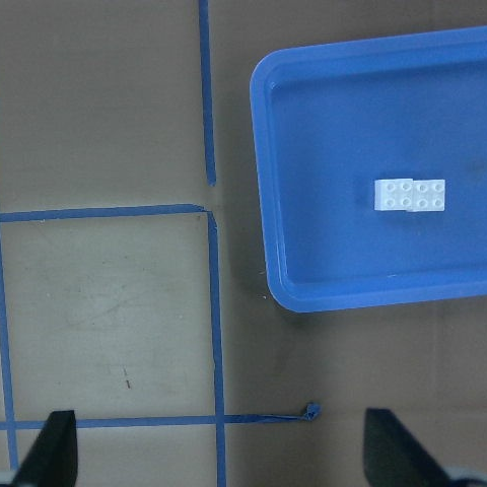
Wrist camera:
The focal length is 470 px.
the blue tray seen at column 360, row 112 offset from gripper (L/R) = Right 17 centimeters
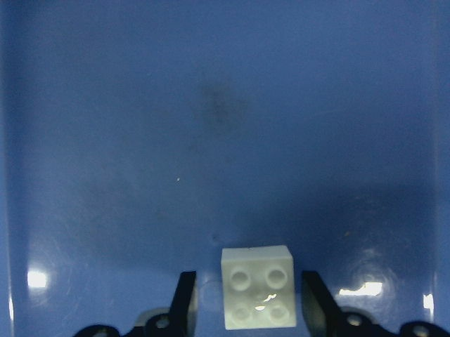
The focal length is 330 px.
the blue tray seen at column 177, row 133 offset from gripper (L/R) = Left 4 centimeters
